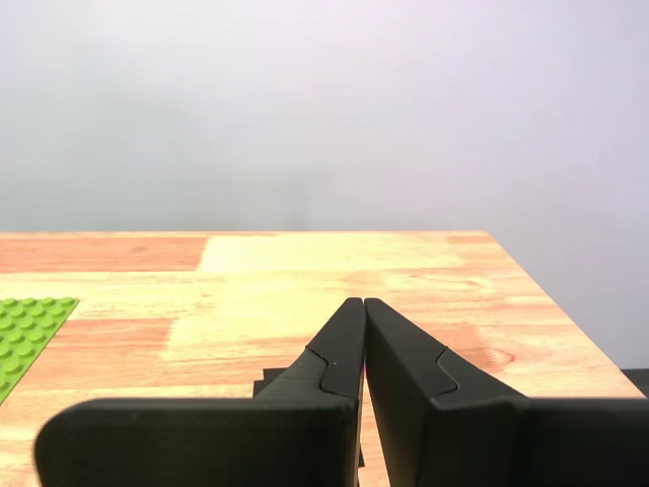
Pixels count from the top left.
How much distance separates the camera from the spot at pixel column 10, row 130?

Estimated at 35.9 inches.

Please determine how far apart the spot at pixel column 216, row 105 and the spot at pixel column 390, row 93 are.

Roughly 16.1 inches in a straight line.

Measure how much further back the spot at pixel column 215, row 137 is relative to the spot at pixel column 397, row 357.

About 34.9 inches further away.

